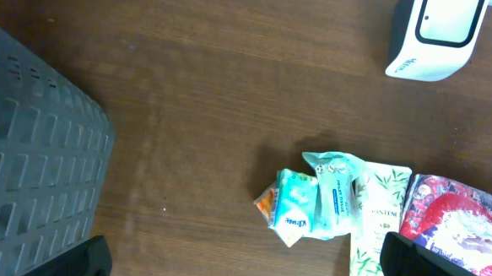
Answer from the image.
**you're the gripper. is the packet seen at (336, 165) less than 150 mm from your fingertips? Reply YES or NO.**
NO

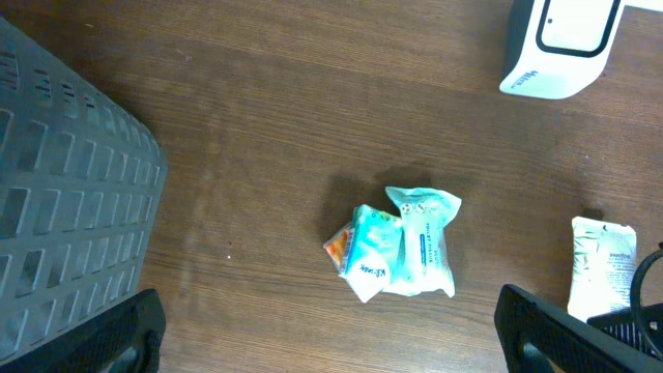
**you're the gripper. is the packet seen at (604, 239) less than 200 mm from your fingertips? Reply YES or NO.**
NO

